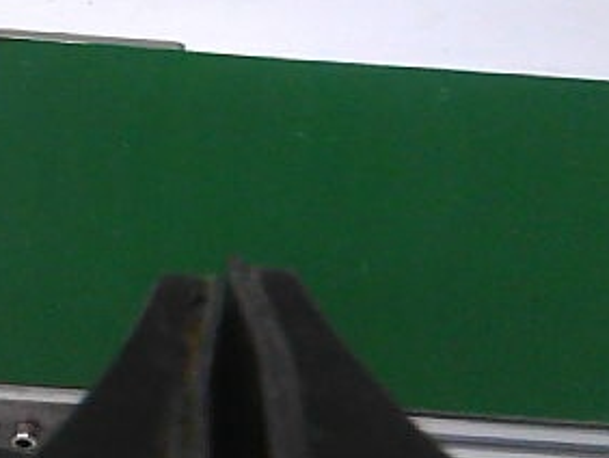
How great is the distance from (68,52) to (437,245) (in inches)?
6.05

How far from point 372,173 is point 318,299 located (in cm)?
5.8

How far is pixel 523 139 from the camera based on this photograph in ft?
1.275

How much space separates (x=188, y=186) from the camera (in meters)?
0.355

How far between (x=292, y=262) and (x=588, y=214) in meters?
0.104

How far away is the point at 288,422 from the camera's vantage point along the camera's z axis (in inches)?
3.39

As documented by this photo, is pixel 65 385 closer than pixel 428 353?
Yes

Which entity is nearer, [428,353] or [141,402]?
[141,402]

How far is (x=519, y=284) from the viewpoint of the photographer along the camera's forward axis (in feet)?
1.130

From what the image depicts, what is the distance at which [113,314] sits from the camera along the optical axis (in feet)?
1.044

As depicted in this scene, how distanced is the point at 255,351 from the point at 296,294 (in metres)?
0.014

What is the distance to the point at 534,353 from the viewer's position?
0.328 meters

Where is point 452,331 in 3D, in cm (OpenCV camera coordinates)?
(4.4, 3.0, 33.0)

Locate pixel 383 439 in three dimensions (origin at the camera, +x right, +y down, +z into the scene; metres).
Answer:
(0.006, 0.016, 0.084)

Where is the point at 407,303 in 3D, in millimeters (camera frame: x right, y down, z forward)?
(31, 22, 334)

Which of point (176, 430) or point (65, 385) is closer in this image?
point (176, 430)

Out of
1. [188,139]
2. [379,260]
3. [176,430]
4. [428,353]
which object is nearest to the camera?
[176,430]

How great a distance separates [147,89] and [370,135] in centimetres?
8.3

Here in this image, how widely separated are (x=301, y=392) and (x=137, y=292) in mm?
240

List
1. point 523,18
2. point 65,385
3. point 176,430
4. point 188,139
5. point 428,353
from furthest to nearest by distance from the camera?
point 523,18 > point 188,139 > point 428,353 > point 65,385 > point 176,430

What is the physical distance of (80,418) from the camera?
0.085 m

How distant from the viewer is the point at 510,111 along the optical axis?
1.307 feet

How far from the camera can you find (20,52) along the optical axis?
1.263 ft
